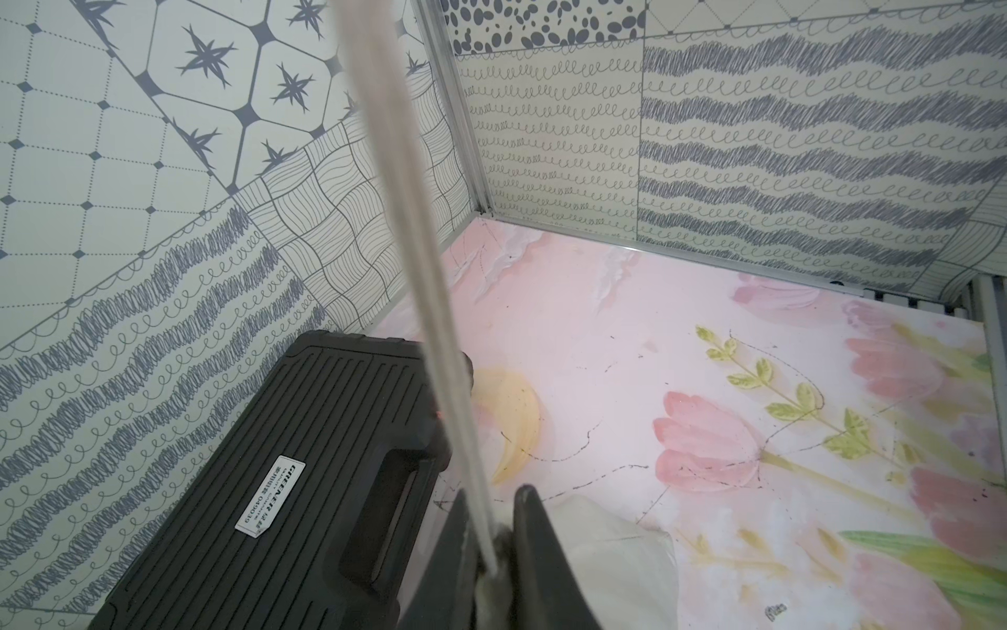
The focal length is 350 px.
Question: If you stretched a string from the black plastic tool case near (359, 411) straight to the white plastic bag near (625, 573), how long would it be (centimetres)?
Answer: 30.8 centimeters

